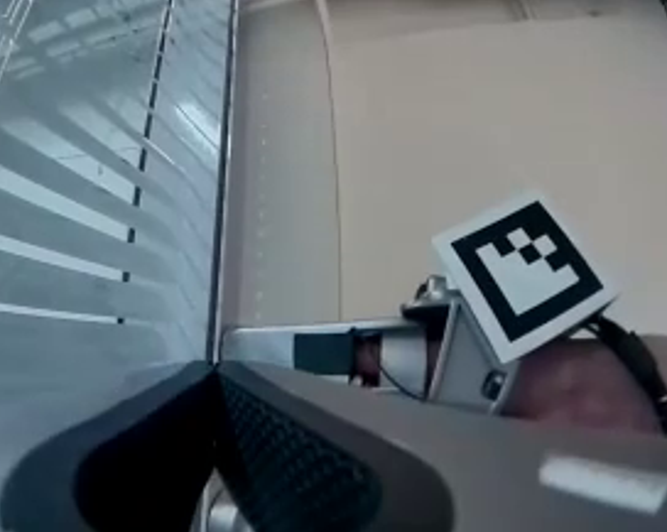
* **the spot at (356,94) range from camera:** 1727 mm
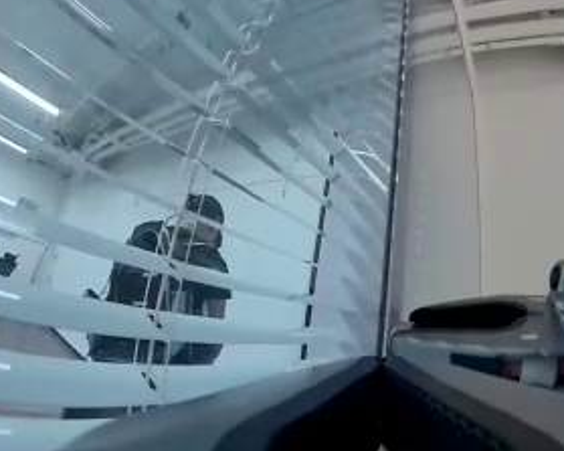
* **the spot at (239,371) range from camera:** 153 mm
